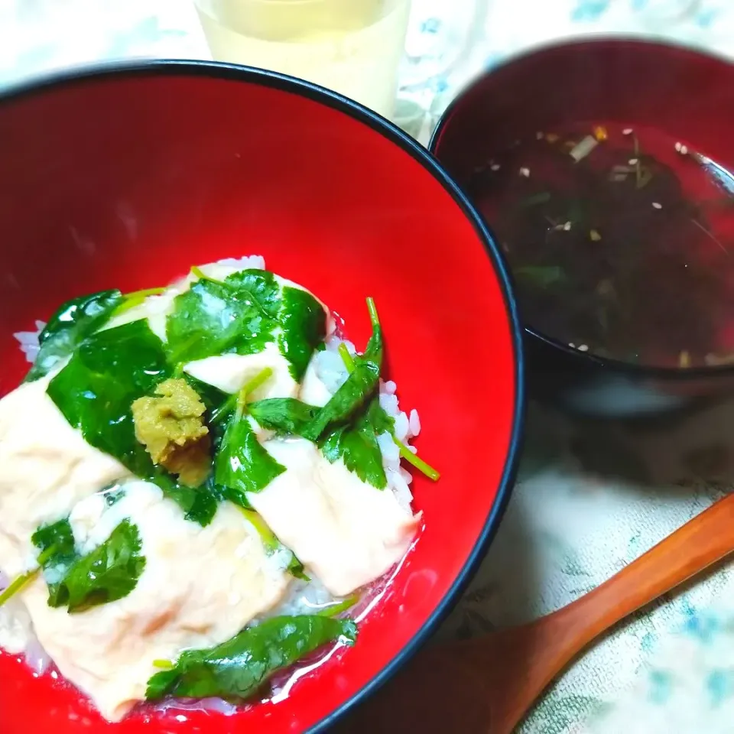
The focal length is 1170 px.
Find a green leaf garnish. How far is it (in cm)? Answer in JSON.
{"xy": [248, 657], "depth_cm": 25.0}
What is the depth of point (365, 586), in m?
0.265
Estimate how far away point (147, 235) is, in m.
0.301
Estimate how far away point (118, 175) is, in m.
0.286
